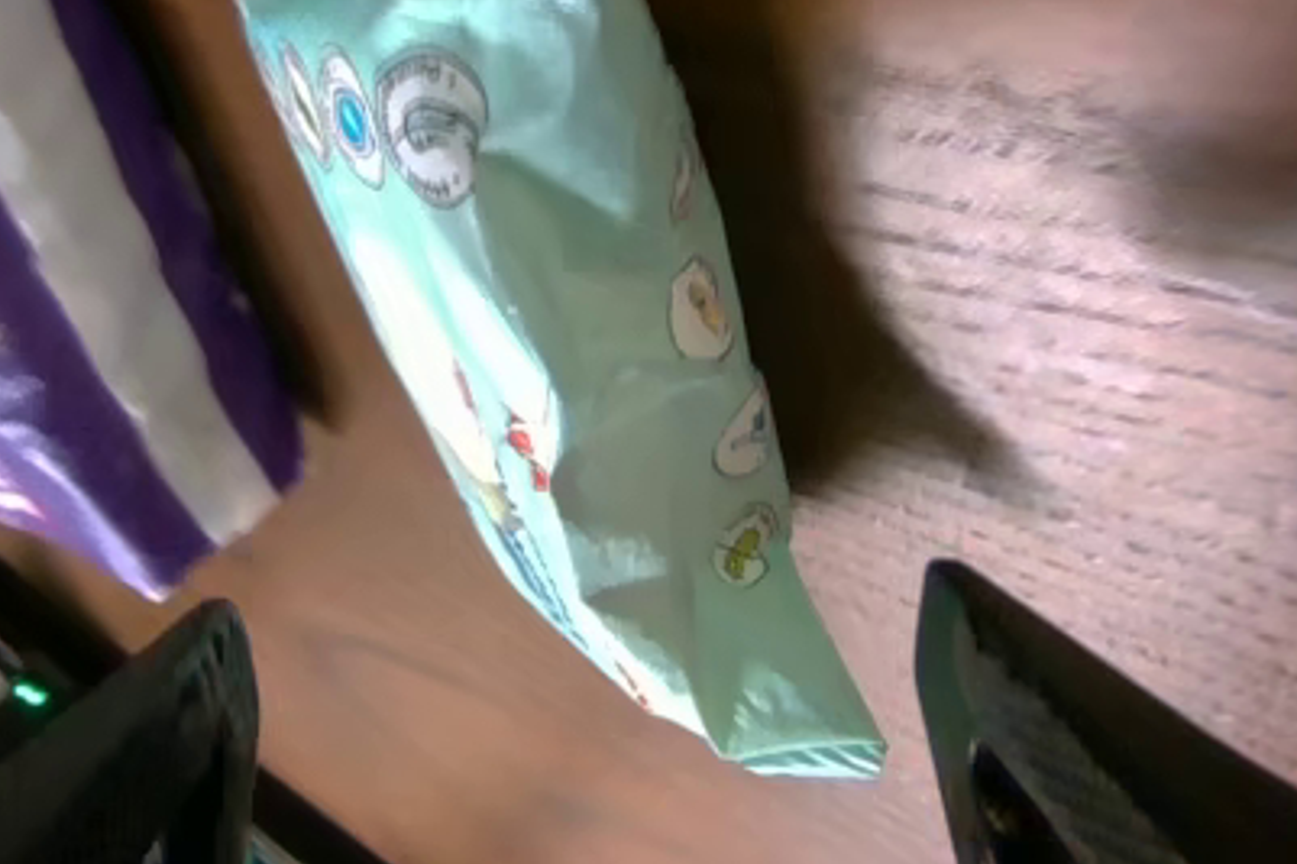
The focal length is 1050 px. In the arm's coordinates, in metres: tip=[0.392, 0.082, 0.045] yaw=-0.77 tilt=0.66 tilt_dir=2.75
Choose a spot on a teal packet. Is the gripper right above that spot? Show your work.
Teal packet: pixel (473, 85)
Spot straight below the gripper: (725, 451)
Gap right in the image: about -0.025 m
Gap up in the image: about 0.041 m
Image right, in the arm's axes = (cos(yaw), sin(yaw)) = (cos(-0.77), sin(-0.77)) = (0.718, -0.696)
Image up, in the arm's axes = (-sin(yaw), cos(yaw)) = (0.696, 0.718)
Move = gap right * image right + gap up * image up = -0.025 * (0.718, -0.696) + 0.041 * (0.696, 0.718) = (0.011, 0.047) m
Target = tip + move = (0.392, 0.082) + (0.011, 0.047) = (0.403, 0.129) m
Length of the move = sqrt(0.011^2 + 0.047^2) = 0.048 m
Lined up (within 0.02 m)? 0.048 >= 0.02, so no
